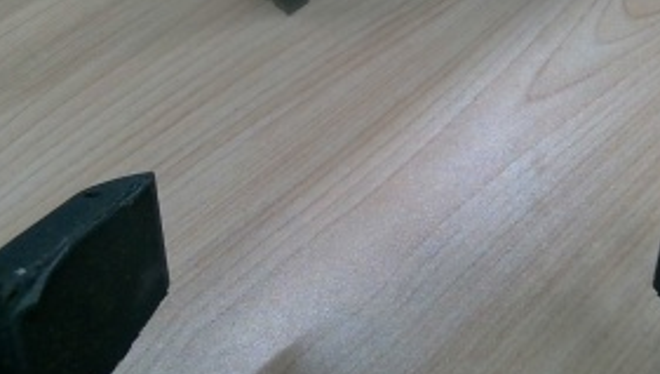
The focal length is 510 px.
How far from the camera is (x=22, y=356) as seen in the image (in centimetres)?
6.3

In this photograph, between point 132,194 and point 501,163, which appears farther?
point 501,163

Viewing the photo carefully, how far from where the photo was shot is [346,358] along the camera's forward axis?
0.394ft

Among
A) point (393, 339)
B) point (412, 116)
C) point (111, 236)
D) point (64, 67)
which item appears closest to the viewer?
point (111, 236)

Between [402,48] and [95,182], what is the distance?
0.112 m

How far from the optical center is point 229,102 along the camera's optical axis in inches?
7.02

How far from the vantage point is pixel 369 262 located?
5.22 inches

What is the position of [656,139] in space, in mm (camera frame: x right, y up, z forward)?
(90, 13, 135)

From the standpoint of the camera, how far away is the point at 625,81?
5.83 inches

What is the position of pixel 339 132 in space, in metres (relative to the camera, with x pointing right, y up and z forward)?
(0.003, 0.017, 0.159)

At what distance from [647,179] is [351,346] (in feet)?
0.287

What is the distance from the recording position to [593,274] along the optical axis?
4.66 inches

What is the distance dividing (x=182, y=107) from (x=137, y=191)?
0.336 ft

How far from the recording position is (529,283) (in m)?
0.120

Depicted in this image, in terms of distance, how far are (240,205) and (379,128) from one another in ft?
0.157

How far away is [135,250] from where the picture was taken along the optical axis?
3.34 inches

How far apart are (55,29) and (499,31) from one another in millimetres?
189

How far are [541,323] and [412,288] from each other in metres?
0.031

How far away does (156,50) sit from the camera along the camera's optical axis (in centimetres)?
20.4

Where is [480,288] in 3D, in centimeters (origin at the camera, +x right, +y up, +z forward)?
(3.6, -2.4, 12.3)

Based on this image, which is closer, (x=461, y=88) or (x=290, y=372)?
(x=290, y=372)

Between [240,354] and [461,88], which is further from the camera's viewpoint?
[461,88]

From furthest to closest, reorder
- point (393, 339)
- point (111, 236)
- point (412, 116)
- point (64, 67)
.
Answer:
point (64, 67) → point (412, 116) → point (393, 339) → point (111, 236)
